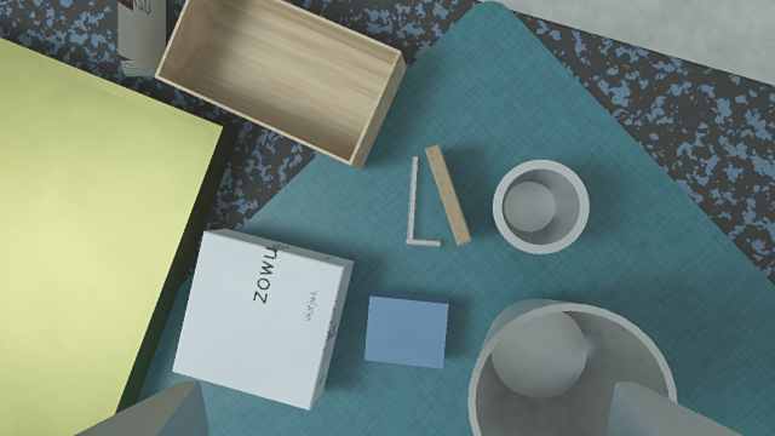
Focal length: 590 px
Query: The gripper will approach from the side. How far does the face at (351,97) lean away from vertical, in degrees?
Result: 90°.
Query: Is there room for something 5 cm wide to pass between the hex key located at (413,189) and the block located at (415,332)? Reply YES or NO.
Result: NO.
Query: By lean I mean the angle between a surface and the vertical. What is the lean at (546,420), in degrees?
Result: 8°.
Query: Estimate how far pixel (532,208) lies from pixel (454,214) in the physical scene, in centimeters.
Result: 5 cm.
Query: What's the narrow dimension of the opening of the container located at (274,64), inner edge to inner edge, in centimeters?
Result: 6 cm.
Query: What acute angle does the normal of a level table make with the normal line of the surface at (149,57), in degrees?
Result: 90°.
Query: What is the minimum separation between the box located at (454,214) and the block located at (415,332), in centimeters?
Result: 3 cm.
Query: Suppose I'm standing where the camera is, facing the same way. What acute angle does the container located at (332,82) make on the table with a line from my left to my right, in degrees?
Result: 24°.
